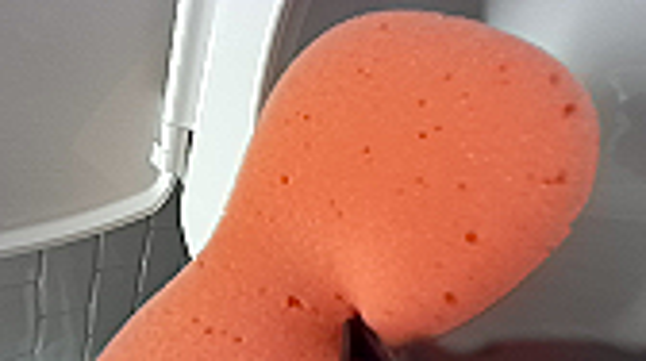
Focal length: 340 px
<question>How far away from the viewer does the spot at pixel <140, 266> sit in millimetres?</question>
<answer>664mm</answer>
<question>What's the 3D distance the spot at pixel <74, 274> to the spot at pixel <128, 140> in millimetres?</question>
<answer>467mm</answer>
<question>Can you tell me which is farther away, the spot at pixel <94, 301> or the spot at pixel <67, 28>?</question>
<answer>the spot at pixel <94, 301></answer>
